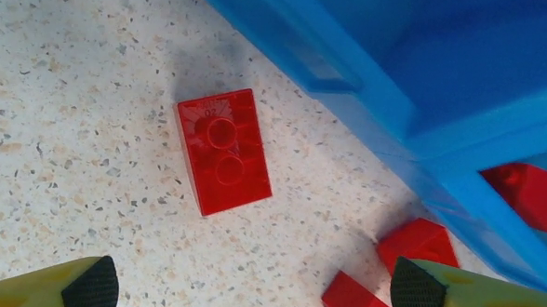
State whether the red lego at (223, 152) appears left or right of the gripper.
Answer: Left
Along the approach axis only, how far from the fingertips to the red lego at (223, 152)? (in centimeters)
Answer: 6.6 centimeters
